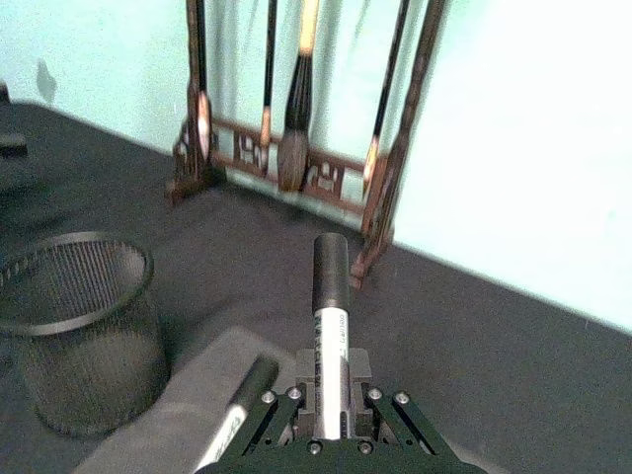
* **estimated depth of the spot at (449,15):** 33.4 cm
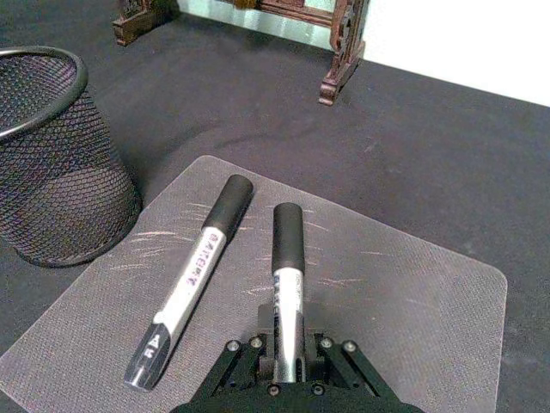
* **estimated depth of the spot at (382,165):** 26.4 cm
